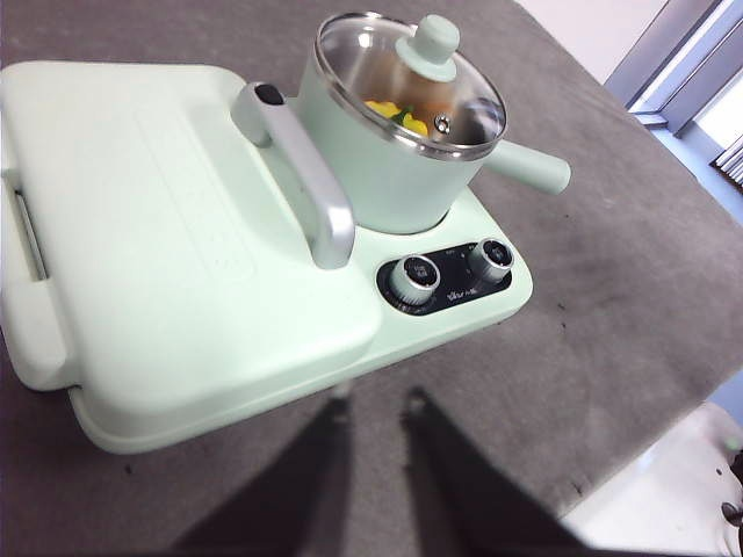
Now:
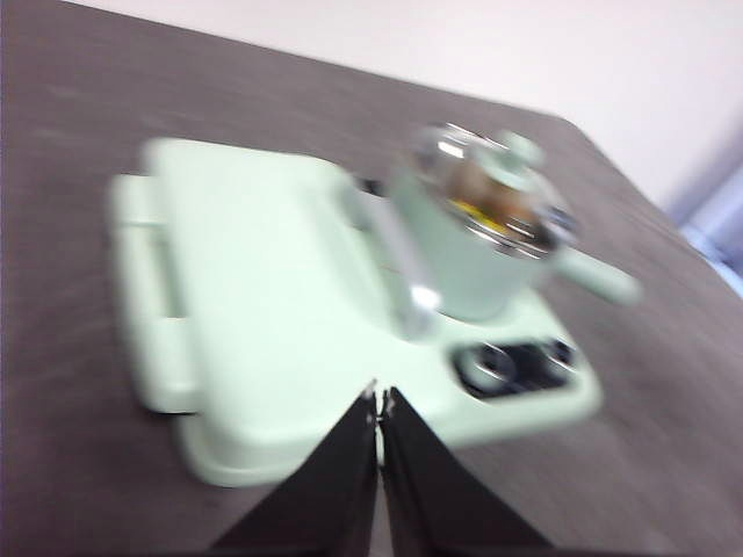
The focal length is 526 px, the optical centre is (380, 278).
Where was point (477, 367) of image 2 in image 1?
[408, 282]
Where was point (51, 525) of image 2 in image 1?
out of view
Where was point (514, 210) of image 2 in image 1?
[438, 105]
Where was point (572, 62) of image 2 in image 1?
out of view
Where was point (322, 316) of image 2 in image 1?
[226, 254]
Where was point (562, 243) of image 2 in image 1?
[492, 136]
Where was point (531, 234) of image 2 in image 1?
[457, 131]
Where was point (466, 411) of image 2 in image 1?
[399, 329]
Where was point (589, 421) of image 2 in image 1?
[530, 314]
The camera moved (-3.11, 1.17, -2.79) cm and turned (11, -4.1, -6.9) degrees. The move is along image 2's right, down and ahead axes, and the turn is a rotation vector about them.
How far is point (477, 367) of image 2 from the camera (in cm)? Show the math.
Same point in image 1: (408, 282)
Lens distortion: small
Corrected for the turn = (408, 282) rotated by (-11, 4.1, 6.9) degrees = (440, 390)
Parallax in x = 440 − 477 = -37 px
Pixels from centre = 440 − 380 = 60 px
Depth = (focal length × move right − pixels from centre × move ahead) ÷ parallax = (526 × (-3.11) − 60 × (-2.79)) ÷ (-37) = (-1635.86 − (-167.4)) ÷ (-37) = -1468.46 ÷ (-37) = 39.7 cm
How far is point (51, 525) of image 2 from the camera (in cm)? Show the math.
Same point in image 1: out of view, so can't triangulate
Depth ≈ 28.0 cm
